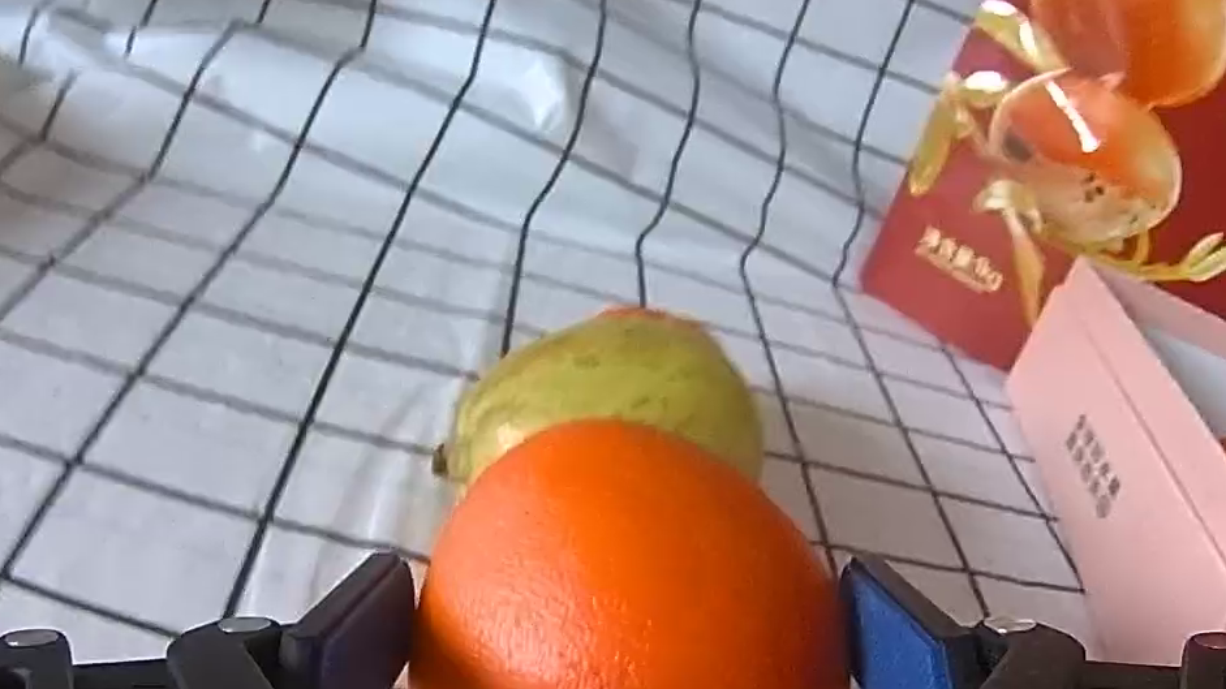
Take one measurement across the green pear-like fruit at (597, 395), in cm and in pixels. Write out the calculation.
True size ≈ 6.3 cm
Edges: (458, 400), (750, 391)
Apparent size = √((750 − 458)² + (400 − 391)²) = 292 px
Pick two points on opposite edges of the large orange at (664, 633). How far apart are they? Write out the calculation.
True size ≈ 5.8 cm
Edges: (417, 626), (843, 639)
Apparent size = √((843 − 417)² + (639 − 626)²) = 426 px
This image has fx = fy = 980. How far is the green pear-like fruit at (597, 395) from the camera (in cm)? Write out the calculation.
Depth = focal length × true size ÷ apparent size = 980 × 6.3 ÷ 292 = 21.1 cm
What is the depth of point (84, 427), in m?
0.21
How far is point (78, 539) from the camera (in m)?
0.18
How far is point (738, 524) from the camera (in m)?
0.13
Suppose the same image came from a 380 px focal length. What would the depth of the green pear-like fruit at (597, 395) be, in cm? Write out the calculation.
Depth = focal length × true size ÷ apparent size = 380 × 6.3 ÷ 292 = 8.2 cm
